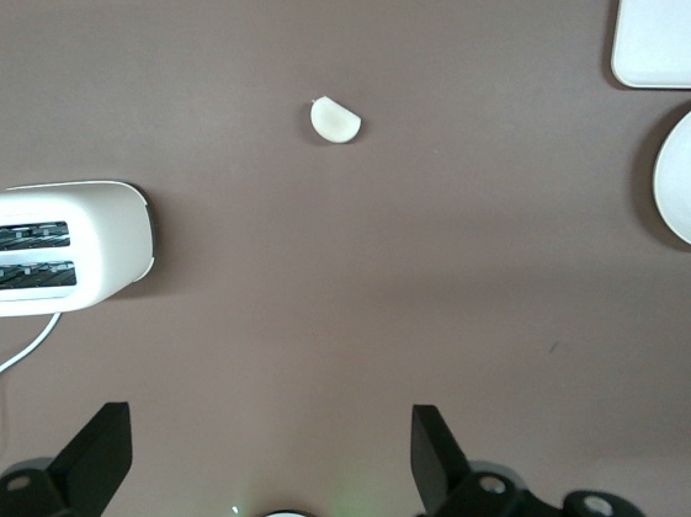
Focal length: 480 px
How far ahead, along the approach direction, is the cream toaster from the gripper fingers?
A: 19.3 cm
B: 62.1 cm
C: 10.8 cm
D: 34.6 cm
D: 34.6 cm
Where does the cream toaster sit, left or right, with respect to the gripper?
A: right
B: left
B: left
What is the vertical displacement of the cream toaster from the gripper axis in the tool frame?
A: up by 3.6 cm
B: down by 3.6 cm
A: up by 3.6 cm
